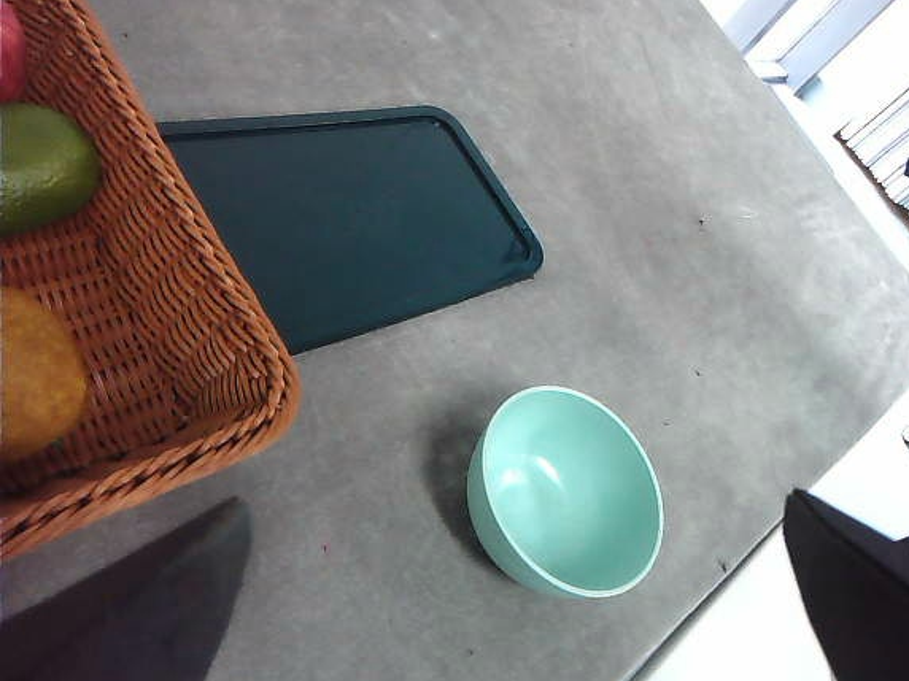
Input: To get to the brown wicker basket at (196, 388), must the green fruit at (48, 156) move right or left in the picture?
Output: right
Input: With respect to the picture, does the green fruit at (48, 156) head down or up to reach the brown wicker basket at (196, 388)?
Output: down
